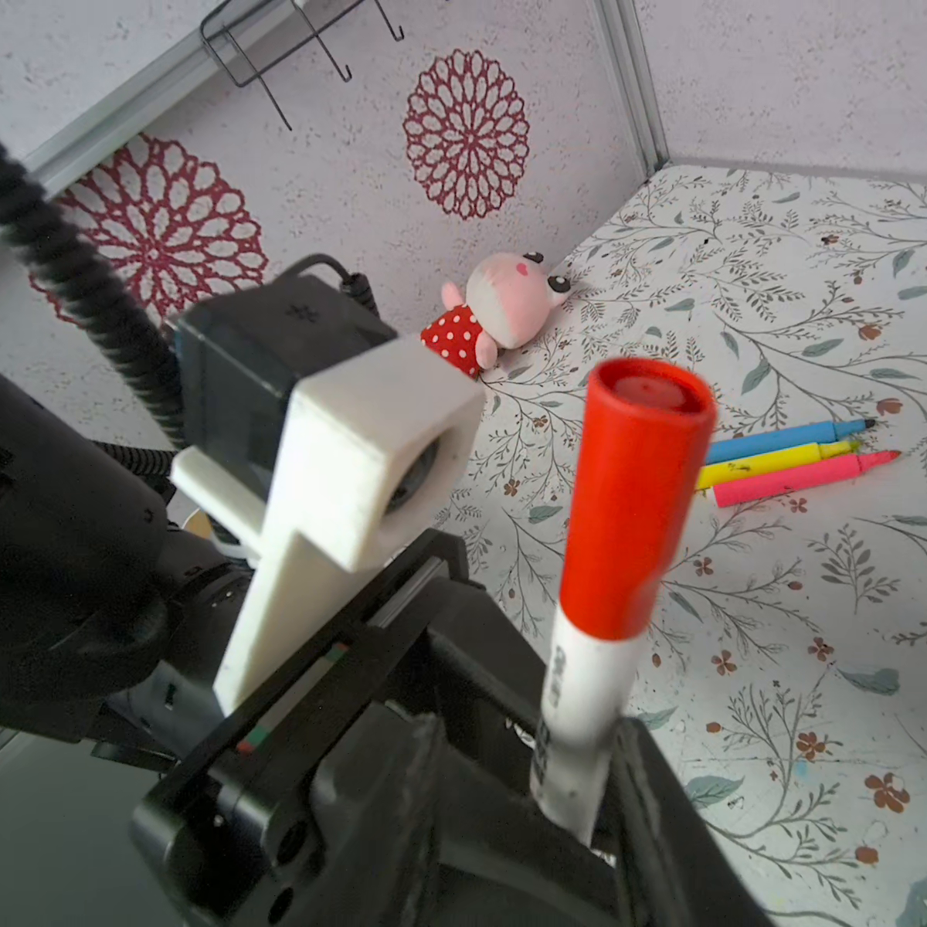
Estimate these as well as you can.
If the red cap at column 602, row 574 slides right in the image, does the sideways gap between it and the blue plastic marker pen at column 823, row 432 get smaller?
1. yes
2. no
1. yes

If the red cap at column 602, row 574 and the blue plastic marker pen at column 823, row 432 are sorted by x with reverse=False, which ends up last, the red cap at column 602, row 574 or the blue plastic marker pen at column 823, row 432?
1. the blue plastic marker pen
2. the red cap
1. the blue plastic marker pen

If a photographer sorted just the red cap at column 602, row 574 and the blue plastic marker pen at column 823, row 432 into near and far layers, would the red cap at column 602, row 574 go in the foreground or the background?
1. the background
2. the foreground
2. the foreground

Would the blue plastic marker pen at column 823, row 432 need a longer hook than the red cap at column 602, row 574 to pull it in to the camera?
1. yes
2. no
1. yes

